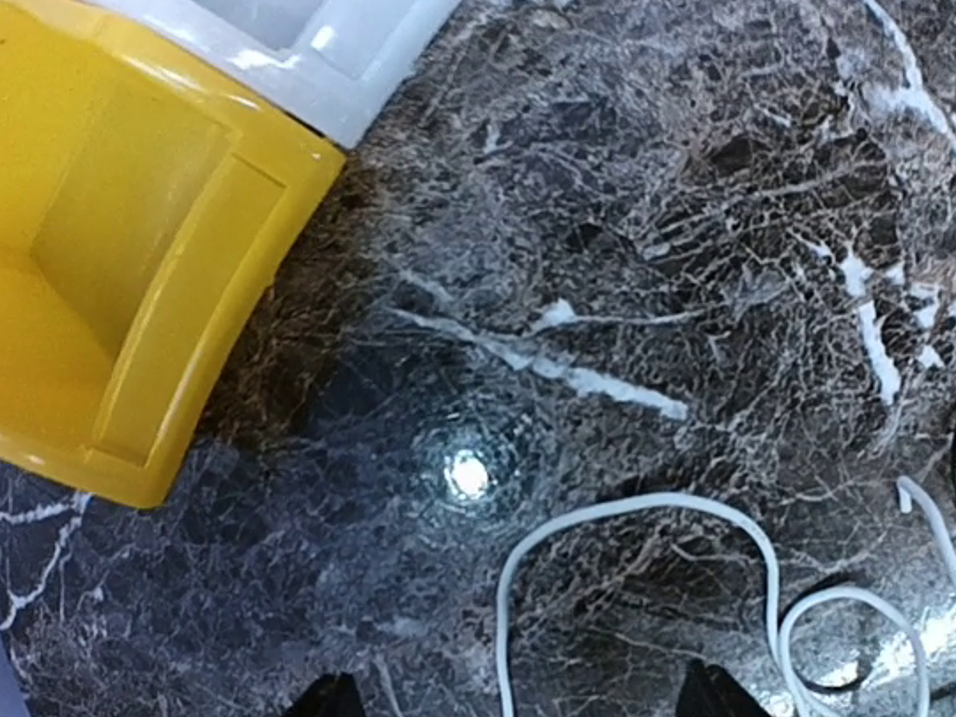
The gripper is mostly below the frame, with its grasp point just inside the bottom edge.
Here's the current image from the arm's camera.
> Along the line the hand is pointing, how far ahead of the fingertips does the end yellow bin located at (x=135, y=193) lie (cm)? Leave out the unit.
15.1
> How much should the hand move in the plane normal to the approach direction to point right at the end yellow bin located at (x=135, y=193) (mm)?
151 to the left; 73 up
